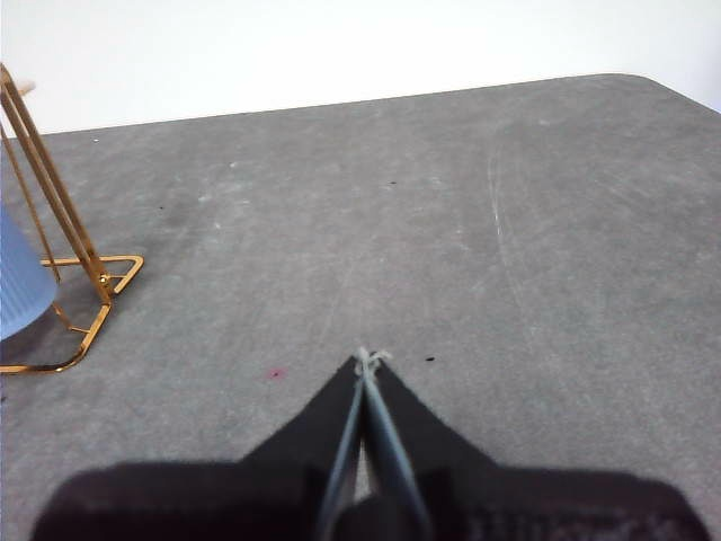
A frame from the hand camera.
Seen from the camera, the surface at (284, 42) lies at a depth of 68.0 centimeters.
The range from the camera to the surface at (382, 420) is 9.6 centimeters.
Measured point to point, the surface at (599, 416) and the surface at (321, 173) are 36.3 centimeters apart.
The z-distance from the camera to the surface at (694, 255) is 35.4 centimeters.
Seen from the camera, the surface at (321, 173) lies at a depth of 52.6 centimeters.
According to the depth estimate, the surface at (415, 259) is 37.7 centimeters from the camera.
